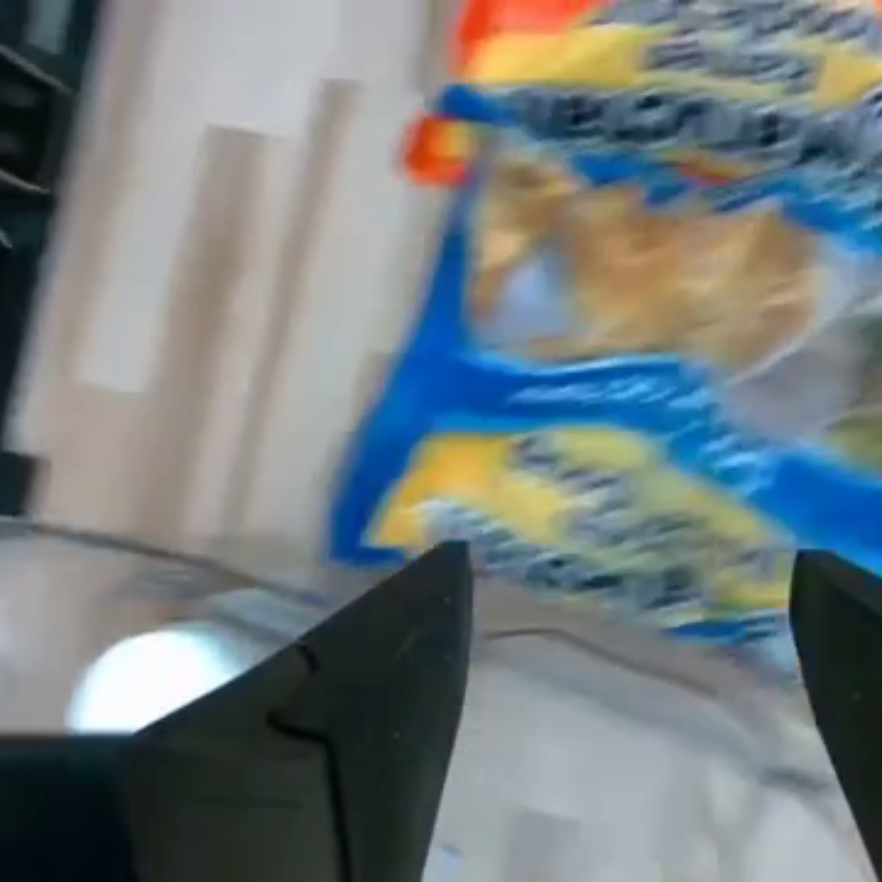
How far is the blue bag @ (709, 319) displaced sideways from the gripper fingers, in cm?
right by 1.8
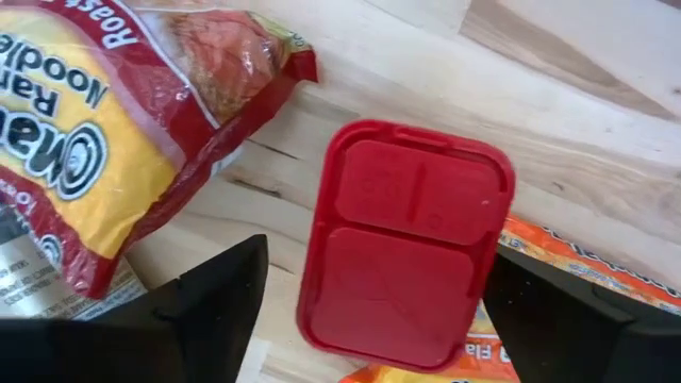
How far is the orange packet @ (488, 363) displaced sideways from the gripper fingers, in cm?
right by 5.5
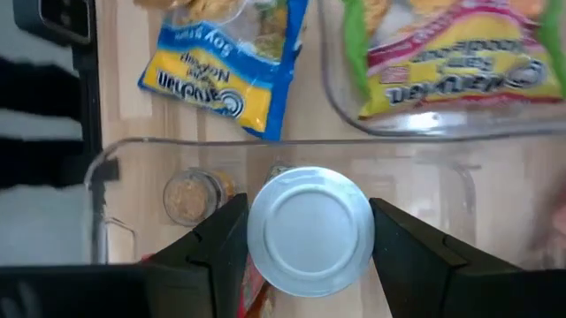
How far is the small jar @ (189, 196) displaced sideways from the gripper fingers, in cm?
left by 7.4
